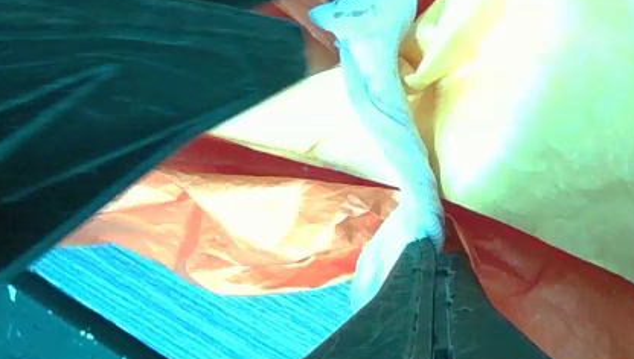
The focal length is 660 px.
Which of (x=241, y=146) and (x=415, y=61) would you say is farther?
(x=241, y=146)

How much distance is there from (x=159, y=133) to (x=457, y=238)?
0.065 m

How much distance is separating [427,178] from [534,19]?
0.039 meters

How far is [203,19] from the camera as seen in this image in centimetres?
12.4

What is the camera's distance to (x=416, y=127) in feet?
0.444

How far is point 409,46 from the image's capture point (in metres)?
0.133

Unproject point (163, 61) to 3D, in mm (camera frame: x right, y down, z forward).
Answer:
(-27, -21, 127)

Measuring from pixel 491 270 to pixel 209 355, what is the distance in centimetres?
18.0

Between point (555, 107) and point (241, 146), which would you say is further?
point (241, 146)

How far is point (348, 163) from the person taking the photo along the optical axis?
0.157 m

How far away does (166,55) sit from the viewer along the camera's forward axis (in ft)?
0.411

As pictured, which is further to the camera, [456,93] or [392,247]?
[392,247]

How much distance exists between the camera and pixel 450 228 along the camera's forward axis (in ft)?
0.468

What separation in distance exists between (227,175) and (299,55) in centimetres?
5.3

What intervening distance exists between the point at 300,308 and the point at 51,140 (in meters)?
0.138

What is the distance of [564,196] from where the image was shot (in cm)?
12.8

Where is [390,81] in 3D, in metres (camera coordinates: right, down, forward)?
(0.015, -0.019, 0.130)

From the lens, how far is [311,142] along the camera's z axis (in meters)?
0.160

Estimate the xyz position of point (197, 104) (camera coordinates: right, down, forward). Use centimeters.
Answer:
(-2.3, -1.5, 13.7)

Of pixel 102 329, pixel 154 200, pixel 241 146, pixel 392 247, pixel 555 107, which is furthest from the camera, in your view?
pixel 102 329

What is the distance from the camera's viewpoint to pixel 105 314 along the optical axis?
0.330m

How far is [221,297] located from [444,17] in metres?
0.182

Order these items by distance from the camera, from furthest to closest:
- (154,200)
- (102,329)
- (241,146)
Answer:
(102,329) > (154,200) > (241,146)
